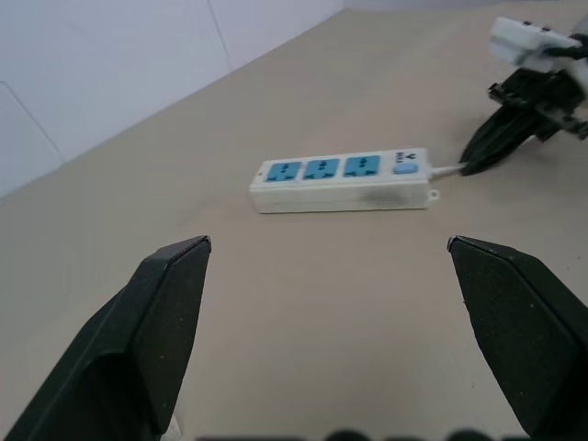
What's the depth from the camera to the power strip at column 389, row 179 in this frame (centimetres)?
31.3 centimetres.
